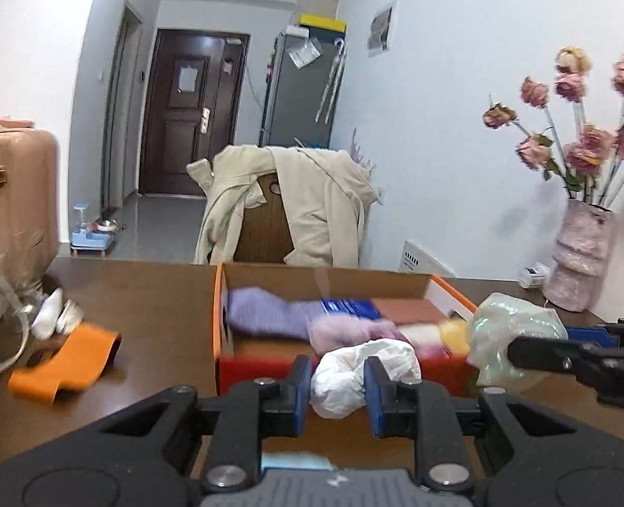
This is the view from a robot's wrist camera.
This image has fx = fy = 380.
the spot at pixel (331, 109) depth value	3.02 meters.
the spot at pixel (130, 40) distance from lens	3.27 meters.
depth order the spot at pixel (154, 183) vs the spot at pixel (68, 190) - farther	The spot at pixel (154, 183).
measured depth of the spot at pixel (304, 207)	1.20 meters.
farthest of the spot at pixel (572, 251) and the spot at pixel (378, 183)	The spot at pixel (378, 183).
